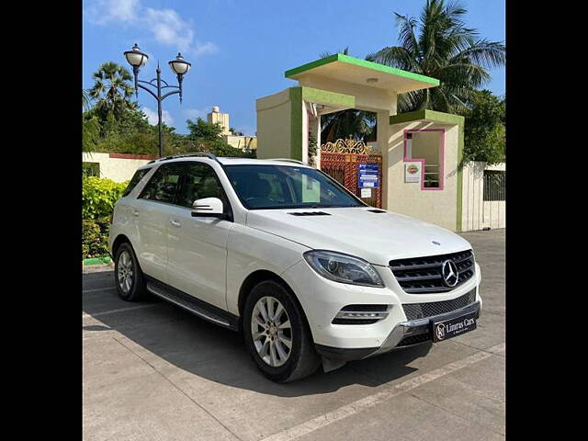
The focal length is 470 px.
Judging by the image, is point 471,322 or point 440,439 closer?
point 440,439

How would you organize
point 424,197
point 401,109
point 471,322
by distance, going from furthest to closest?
point 401,109
point 424,197
point 471,322

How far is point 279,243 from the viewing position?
3436 millimetres

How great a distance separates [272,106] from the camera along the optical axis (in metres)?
10.4

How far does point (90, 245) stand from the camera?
340 inches

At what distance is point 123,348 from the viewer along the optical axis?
14.0ft

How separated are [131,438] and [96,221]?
22.3 ft

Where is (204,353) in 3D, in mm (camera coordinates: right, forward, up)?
(-794, 4129, -1177)

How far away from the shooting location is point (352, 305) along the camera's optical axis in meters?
3.09

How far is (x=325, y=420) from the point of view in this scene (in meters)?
2.99

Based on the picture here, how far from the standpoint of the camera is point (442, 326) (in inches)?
130

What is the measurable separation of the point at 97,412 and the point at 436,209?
12.1 metres

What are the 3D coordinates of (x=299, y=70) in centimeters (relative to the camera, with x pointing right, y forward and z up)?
(12, 1087, 351)

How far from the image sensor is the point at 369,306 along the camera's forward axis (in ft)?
10.3

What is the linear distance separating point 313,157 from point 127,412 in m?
8.08

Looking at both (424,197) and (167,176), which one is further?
(424,197)

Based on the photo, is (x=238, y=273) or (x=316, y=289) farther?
(x=238, y=273)

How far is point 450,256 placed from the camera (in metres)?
3.58

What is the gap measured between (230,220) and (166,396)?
148cm

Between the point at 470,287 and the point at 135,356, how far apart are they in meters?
2.89

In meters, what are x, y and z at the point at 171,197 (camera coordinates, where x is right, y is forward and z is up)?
(-1.34, 5.09, 0.25)

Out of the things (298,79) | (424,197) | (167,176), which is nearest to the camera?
(167,176)

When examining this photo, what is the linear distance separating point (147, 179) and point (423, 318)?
12.6 feet
